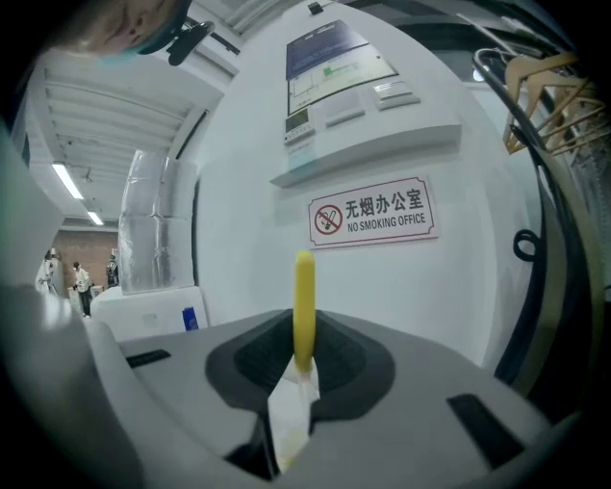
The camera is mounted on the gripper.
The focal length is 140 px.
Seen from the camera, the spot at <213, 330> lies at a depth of 65 mm.
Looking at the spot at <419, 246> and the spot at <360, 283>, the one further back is the spot at <360, 283>.
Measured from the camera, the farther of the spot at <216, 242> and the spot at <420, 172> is the spot at <216, 242>.
